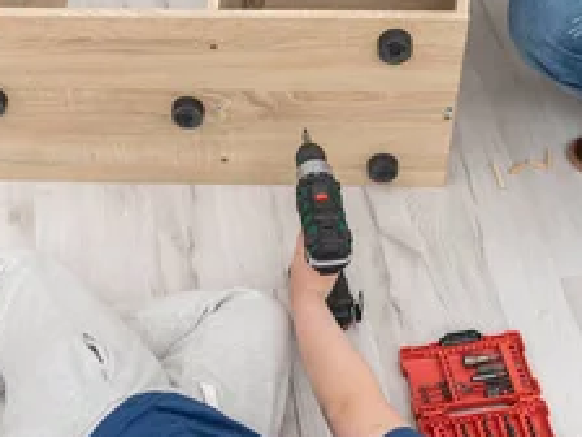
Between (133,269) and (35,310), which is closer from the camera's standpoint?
(35,310)

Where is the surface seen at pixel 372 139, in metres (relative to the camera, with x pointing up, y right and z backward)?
(0.10, 0.11, -1.42)

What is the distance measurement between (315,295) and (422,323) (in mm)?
201

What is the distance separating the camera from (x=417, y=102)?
136 centimetres

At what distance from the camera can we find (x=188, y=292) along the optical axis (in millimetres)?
1279

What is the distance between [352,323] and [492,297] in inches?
7.5

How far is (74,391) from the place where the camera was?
40.5 inches

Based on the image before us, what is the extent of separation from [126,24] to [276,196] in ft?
1.08

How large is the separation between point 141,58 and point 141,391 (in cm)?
46

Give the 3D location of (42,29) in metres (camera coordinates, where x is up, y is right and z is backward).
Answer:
(0.22, -0.29, -1.29)

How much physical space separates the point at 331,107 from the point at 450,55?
17cm

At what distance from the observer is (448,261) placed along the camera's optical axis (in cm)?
141

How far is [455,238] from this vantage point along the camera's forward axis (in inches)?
56.5

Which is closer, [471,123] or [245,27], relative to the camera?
[245,27]

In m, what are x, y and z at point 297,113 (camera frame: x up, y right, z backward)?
(0.13, 0.01, -1.38)

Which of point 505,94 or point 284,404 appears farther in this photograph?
point 505,94

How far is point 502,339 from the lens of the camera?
4.27ft

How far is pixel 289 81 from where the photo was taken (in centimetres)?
134

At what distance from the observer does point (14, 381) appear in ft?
3.57

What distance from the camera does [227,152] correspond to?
1446mm

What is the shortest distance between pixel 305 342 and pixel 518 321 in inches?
12.9
